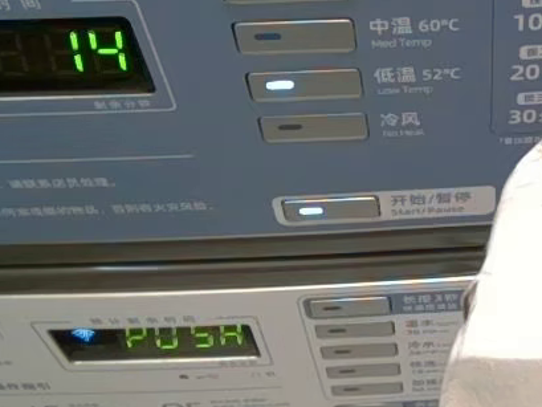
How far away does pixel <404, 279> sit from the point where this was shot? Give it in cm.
~28.5cm

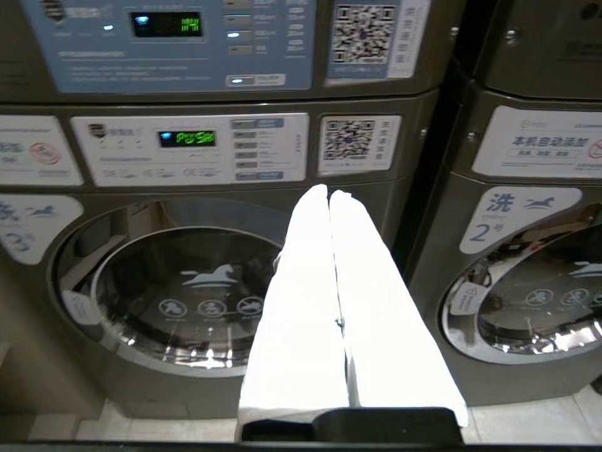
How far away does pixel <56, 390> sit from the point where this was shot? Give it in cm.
~100.7cm

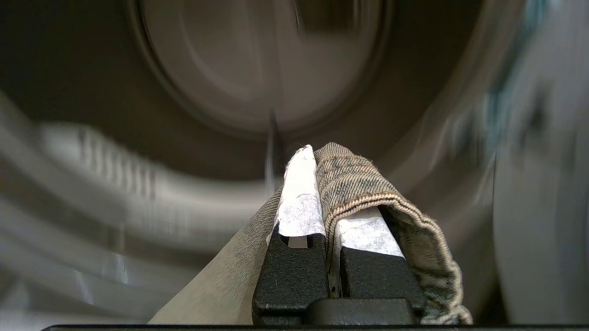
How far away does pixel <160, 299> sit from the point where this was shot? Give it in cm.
~30.0cm

